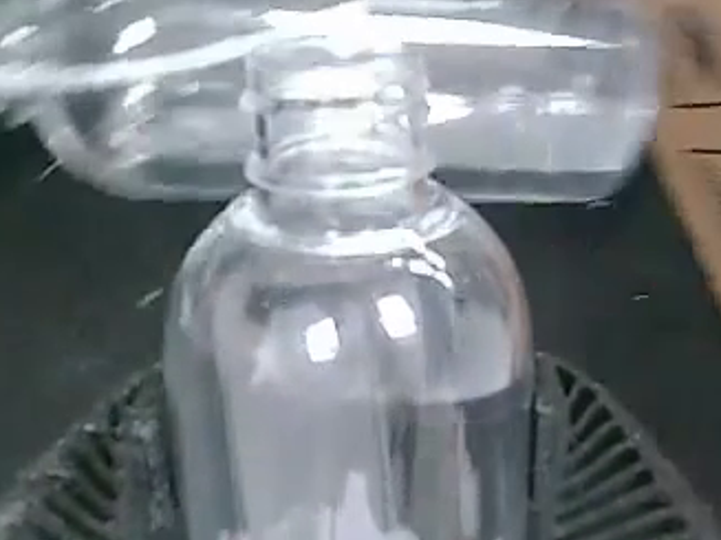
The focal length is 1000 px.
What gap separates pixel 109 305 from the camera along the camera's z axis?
0.620 feet

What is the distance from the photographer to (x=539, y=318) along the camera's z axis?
209 mm

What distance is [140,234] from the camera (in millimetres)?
189

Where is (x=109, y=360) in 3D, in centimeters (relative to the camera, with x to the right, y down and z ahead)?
(-4.8, 1.7, 19.0)

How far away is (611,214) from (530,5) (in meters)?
0.054

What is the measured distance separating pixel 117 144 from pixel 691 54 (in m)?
0.100

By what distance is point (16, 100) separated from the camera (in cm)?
17.9

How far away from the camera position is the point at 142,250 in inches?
7.47

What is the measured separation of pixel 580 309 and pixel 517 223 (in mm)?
23

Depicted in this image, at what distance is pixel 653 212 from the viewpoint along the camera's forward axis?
0.213 metres

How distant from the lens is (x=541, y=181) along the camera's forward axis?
0.644 ft

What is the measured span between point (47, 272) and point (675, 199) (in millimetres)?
128

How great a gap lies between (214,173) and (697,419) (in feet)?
0.392

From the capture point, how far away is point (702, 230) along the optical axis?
207 millimetres

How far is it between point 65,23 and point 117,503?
9.2 centimetres

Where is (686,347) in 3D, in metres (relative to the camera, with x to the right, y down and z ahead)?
(0.071, 0.017, 0.218)

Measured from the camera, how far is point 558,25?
17.8 cm

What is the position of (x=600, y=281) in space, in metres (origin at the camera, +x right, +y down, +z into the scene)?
(0.051, 0.002, 0.212)
